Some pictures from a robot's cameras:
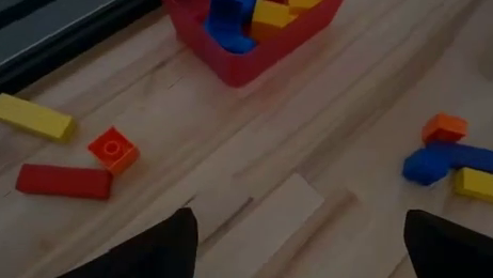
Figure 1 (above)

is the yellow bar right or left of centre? Left.
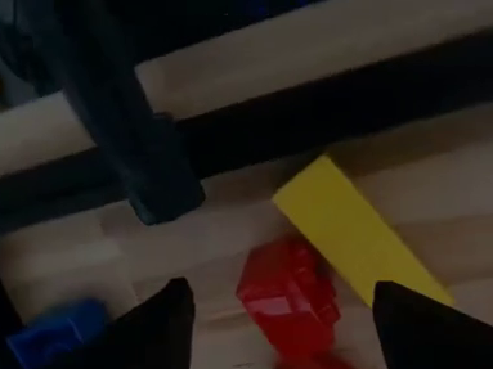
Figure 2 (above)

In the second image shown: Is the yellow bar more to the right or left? Right.
